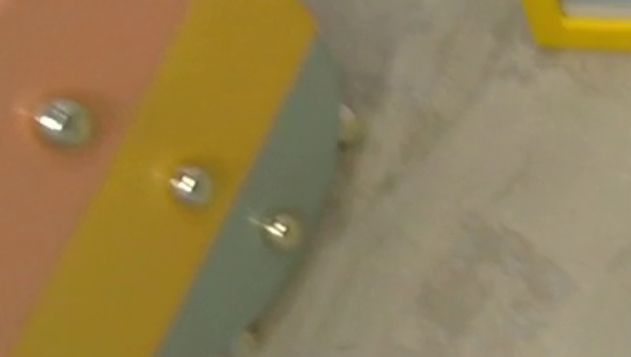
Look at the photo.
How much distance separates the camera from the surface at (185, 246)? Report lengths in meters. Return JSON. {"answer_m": 0.41}
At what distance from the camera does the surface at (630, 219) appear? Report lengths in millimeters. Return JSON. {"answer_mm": 413}
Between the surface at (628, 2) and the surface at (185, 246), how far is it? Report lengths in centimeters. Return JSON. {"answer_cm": 27}
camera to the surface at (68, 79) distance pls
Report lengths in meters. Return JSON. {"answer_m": 0.34}
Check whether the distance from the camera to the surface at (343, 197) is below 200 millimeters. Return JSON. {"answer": false}
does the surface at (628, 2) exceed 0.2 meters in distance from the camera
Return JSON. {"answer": true}
